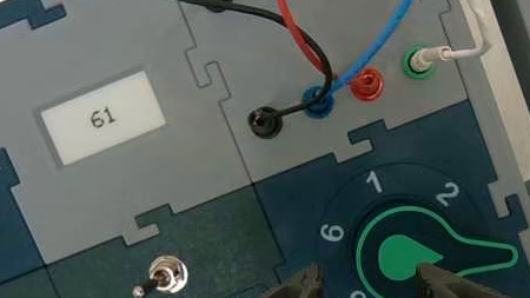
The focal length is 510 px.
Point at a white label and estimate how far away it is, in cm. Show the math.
Location: (97, 121)
Opposite edges: (52, 139), (156, 96)
Apparent size = sqrt((156 - 52)**2 + (139 - 96)**2) = 113 px
Actual size ~ 4.9 cm
Depth = focal length * actual size / apparent size = 510 * 4.9 / 113 = 22.1 cm
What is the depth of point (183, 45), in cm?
21.3
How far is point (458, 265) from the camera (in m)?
0.202
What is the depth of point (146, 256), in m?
0.223
